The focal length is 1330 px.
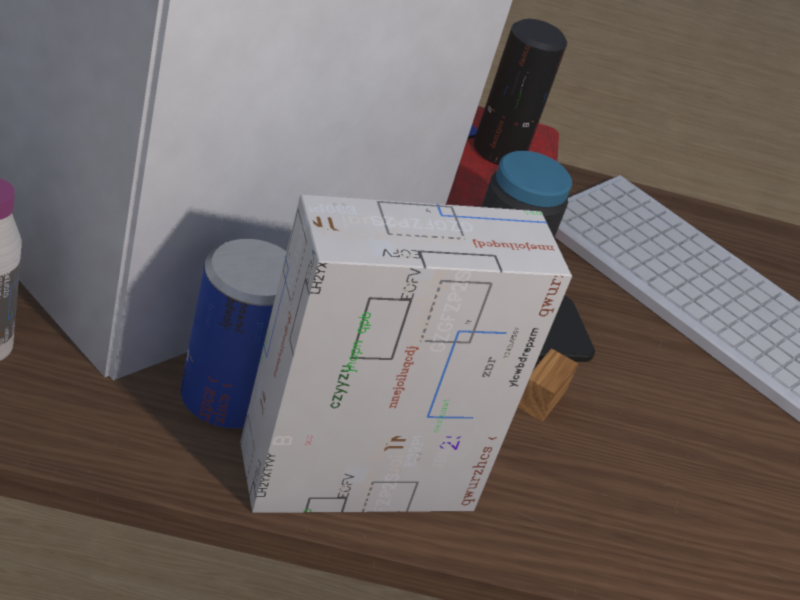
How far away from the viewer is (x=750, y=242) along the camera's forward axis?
127.2cm

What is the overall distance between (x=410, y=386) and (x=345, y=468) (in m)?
0.079

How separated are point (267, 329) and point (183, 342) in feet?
0.391

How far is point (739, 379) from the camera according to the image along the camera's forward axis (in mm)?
1102

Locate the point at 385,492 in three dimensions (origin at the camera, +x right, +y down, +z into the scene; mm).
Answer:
(-10, 128, 879)

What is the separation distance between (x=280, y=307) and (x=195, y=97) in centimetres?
13.8

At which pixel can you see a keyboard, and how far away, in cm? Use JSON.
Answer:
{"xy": [690, 285], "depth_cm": 116.0}

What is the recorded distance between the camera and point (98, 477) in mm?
856

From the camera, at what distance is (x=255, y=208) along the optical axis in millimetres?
914

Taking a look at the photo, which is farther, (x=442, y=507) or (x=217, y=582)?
(x=217, y=582)

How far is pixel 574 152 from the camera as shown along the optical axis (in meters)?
3.058

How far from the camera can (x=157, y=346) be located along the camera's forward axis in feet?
3.071

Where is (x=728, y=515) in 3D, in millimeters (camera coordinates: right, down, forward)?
(241, 158, 973)

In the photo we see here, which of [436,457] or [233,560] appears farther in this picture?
[233,560]

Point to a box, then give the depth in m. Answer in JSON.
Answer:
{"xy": [397, 354], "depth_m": 0.795}

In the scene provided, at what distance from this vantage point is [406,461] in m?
0.863

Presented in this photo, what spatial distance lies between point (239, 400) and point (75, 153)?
0.196 m

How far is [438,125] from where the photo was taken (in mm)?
1005

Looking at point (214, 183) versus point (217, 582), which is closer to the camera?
point (214, 183)
